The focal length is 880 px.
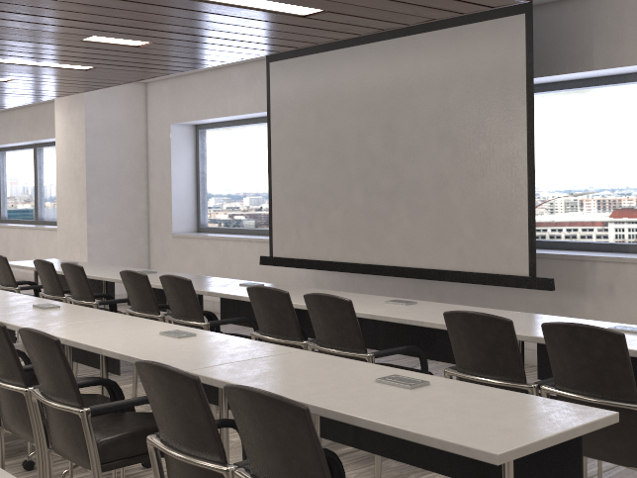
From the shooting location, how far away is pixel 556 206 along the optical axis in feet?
24.2

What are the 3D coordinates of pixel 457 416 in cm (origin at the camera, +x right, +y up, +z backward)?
(42, -53, -263)

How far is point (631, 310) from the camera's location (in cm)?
642

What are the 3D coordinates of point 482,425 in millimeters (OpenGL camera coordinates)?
(471, -534, -2520)

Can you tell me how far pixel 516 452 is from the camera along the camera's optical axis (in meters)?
2.29

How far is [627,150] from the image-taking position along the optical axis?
683cm

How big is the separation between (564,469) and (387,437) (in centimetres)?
81

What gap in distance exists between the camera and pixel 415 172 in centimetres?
719

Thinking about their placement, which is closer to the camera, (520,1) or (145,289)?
(520,1)

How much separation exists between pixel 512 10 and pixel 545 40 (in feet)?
2.19

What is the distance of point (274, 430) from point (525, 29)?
4.68m

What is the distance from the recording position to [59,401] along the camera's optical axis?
3.57 meters

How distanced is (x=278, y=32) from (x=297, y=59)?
282cm

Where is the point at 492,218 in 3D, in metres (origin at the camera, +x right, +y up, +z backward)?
(1.32, 0.16, -6.59)

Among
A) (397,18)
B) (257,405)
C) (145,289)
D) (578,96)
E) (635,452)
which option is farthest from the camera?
(578,96)

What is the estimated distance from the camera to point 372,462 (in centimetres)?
475

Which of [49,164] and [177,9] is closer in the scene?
[177,9]

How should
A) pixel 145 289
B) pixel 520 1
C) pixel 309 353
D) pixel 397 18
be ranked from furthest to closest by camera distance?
pixel 145 289, pixel 397 18, pixel 520 1, pixel 309 353

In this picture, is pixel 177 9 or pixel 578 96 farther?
pixel 578 96

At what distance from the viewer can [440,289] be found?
25.9 ft

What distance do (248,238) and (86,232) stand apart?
2496 millimetres

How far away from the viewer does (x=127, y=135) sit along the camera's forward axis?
38.4ft

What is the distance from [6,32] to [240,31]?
1.43 m
